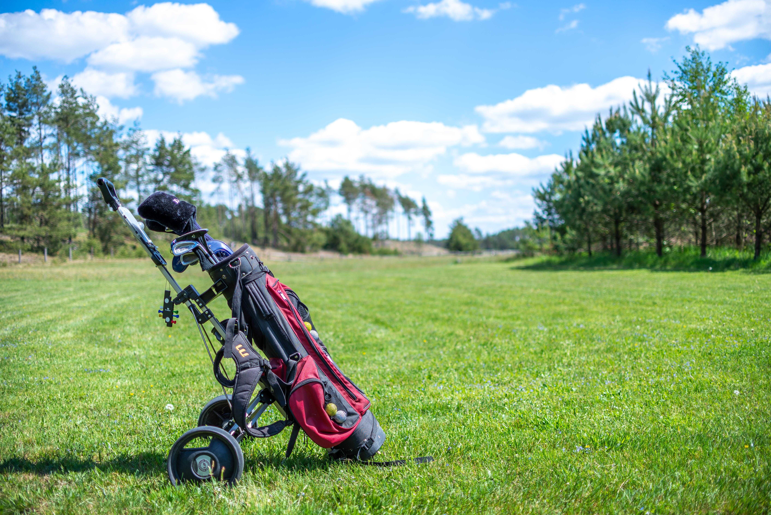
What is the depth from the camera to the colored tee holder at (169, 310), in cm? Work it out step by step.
Edge pixels: (164, 291), (176, 322)
Real size parallel to the image plane ≈ 25.4 cm
Size in pixels = sqrt((176 - 164)^2 + (322 - 291)^2) = 33 px
Focal length ≈ 480 px
Distance from the camera = focal length * real size / size in pixels = 480 * 25.4 / 33 = 369.5 cm
